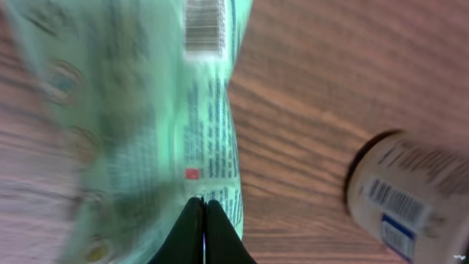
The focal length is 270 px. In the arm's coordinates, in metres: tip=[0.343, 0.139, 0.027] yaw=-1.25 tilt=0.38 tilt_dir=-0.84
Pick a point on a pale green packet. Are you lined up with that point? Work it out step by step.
Pale green packet: at (150, 108)
Where the gripper would land: (182, 172)
Gap right in the image ~ -0.013 m
Gap up in the image ~ 0.031 m
Image right, in the arm's axes = (cos(yaw), sin(yaw)) = (cos(-1.25), sin(-1.25)) = (0.315, -0.949)
Image up, in the arm's axes = (-sin(yaw), cos(yaw)) = (0.949, 0.315)
Move = gap right * image right + gap up * image up = -0.013 * (0.315, -0.949) + 0.031 * (0.949, 0.315) = (0.025, 0.022) m
New position = tip + move = (0.343, 0.139) + (0.025, 0.022) = (0.368, 0.161) m
Distance to move = sqrt(0.025**2 + 0.022**2) = 0.033 m
Lined up (within 0.02 m)? 0.033 >= 0.02, so no
